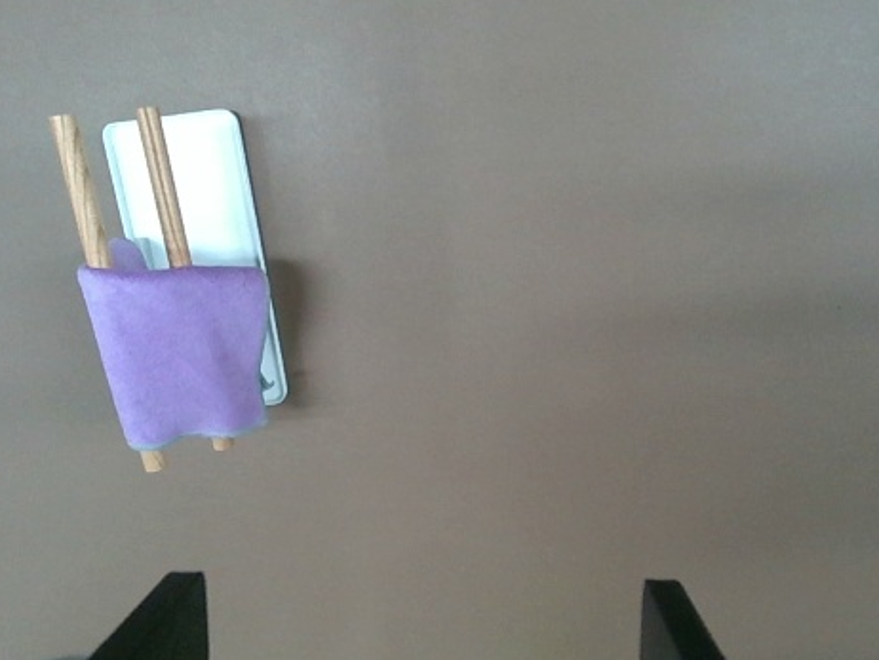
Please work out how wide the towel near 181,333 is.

Best guess: 11.0 cm.

